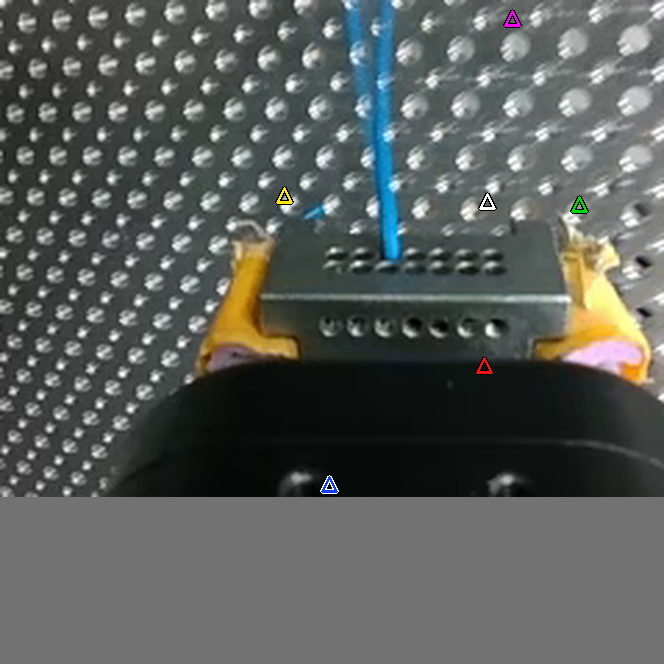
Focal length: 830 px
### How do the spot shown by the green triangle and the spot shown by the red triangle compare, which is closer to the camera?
spot shown by the red triangle

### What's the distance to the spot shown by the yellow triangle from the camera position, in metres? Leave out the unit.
0.350

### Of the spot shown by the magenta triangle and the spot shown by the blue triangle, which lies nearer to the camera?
spot shown by the blue triangle

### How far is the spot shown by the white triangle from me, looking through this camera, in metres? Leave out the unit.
0.309

